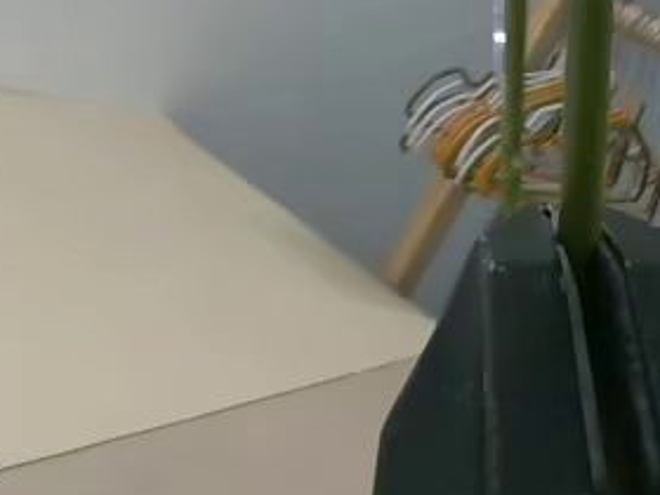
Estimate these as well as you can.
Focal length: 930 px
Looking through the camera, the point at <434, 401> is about 6.9 cm away.
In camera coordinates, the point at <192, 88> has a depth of 88.8 cm.
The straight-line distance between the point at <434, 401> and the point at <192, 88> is 84.6 cm.
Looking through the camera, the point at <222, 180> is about 85.3 cm away.
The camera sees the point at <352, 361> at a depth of 62.9 cm.
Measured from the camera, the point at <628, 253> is 7.6 cm away.
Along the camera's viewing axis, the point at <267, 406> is 52.2 cm out.
